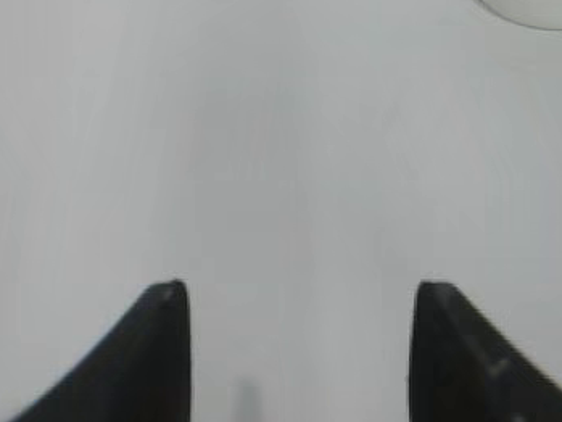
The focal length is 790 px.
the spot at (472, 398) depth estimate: 8.8 cm
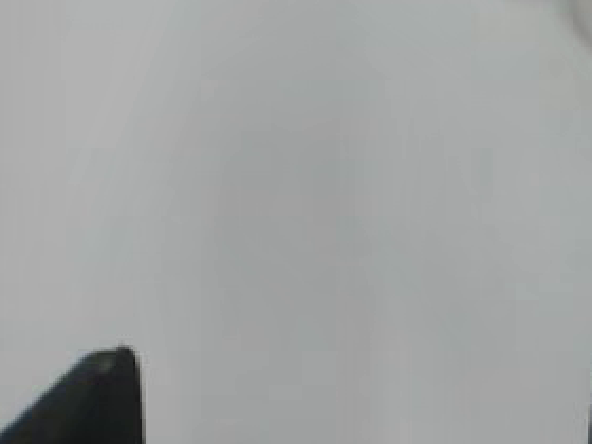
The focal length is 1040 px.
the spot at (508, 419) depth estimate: 34.3 cm
